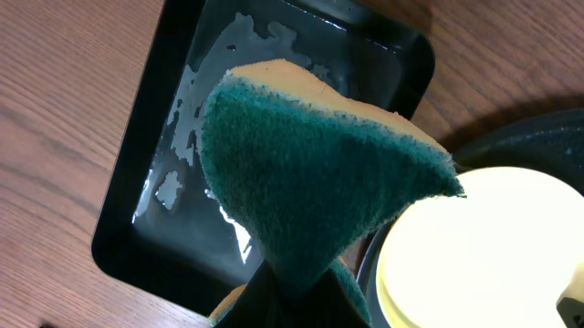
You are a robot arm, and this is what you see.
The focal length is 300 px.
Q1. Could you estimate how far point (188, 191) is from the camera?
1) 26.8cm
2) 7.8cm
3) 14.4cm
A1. 1

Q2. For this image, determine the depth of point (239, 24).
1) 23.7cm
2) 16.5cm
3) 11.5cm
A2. 1

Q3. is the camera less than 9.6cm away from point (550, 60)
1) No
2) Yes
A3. 1

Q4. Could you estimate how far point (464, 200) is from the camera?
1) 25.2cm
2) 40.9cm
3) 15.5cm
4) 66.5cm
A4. 1

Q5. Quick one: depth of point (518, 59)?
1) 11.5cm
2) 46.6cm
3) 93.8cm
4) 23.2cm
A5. 4

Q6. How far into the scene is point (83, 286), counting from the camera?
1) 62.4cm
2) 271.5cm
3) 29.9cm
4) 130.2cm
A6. 3

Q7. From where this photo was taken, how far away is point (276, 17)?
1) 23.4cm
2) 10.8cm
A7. 1

